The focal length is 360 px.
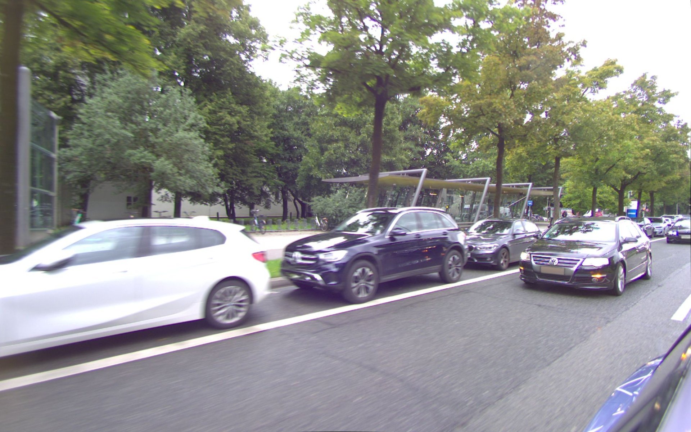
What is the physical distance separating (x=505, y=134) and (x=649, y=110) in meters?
22.2

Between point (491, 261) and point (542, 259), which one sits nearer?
point (542, 259)

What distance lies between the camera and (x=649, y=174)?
3006cm

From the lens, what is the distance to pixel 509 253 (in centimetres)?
998

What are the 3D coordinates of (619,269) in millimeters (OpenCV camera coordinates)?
(5118, 1024, 6565)

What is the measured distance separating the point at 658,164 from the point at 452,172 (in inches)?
1024

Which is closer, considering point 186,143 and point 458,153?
point 186,143

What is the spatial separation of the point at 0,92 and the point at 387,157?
24321 mm

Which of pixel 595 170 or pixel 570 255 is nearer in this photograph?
pixel 570 255

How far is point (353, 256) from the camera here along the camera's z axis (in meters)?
5.94

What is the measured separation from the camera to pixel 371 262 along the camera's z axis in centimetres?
651

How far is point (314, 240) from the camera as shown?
21.4 feet

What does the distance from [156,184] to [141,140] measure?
92.4 inches

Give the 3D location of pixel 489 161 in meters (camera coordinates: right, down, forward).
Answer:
(16.57, -5.39, 39.81)

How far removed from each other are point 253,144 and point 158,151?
41.8 ft

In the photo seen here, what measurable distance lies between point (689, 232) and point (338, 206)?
19484mm

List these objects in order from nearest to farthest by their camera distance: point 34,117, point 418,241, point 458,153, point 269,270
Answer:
point 418,241
point 269,270
point 34,117
point 458,153

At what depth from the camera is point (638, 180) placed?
2951 centimetres

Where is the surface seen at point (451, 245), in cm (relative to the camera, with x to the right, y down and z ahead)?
(240, 71, 775)

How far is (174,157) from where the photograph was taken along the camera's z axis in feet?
56.8

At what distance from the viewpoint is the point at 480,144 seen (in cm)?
1850

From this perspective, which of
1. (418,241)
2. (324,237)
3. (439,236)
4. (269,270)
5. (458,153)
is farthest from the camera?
(458,153)

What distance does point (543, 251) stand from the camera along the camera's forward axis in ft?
23.1
